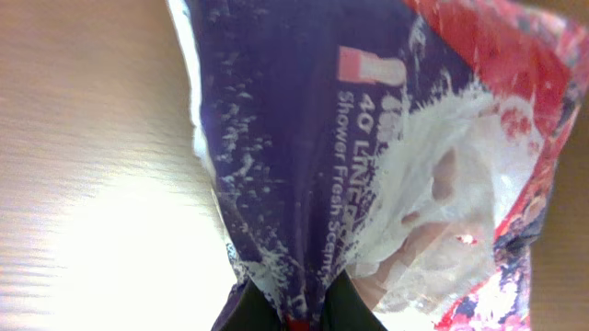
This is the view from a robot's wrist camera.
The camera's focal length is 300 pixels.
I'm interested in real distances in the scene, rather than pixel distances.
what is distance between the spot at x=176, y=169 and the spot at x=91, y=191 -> Somewhere around 1.4 in.
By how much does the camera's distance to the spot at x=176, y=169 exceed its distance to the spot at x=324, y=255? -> It's 2.3 in farther away.
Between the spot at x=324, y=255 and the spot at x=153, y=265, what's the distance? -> Estimated: 3.9 in.
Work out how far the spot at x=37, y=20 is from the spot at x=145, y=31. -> The distance is about 1.5 in.
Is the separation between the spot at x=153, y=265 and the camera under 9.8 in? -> yes
